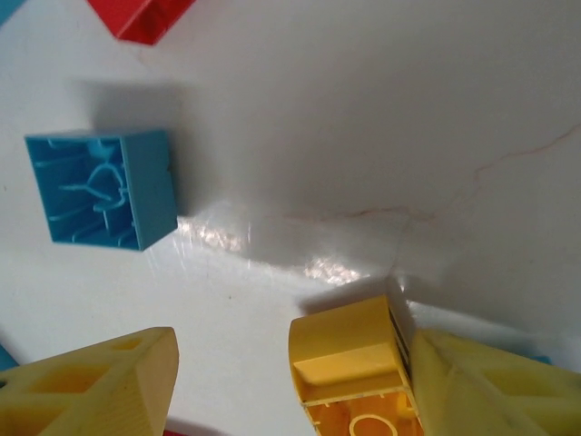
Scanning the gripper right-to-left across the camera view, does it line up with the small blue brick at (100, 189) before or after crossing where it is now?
after
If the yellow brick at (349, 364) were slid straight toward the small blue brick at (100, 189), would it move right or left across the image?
left
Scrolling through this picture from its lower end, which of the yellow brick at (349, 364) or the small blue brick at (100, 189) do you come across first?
the yellow brick
